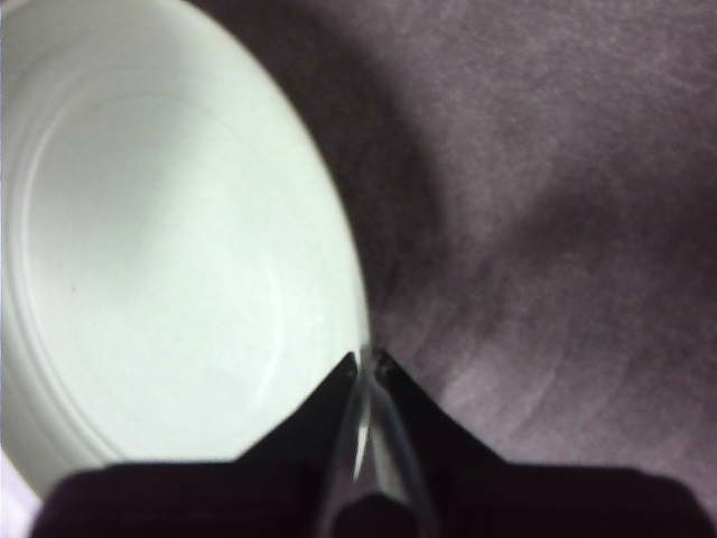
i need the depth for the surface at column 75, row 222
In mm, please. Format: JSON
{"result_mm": 187}
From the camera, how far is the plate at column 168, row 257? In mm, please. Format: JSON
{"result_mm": 174}
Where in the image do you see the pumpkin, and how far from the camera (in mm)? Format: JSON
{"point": null, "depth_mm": null}
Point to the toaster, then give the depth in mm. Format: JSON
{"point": null, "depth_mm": null}
